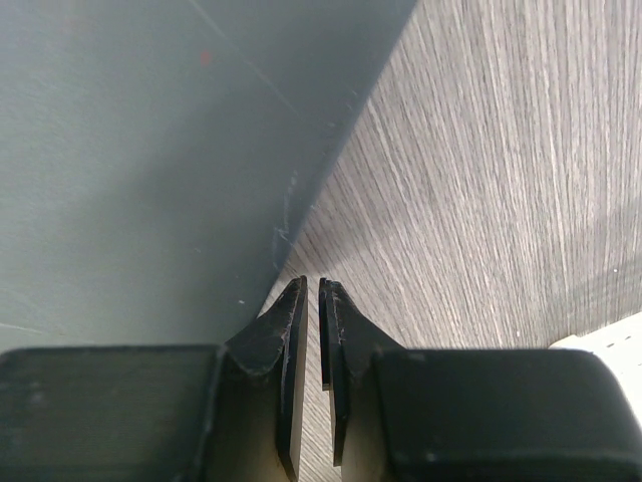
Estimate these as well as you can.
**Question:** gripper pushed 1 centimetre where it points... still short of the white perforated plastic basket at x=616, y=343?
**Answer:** yes

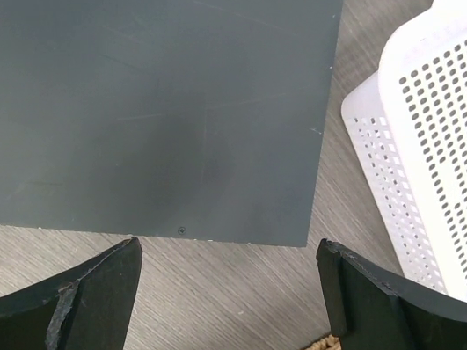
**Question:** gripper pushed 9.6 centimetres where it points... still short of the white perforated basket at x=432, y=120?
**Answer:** yes

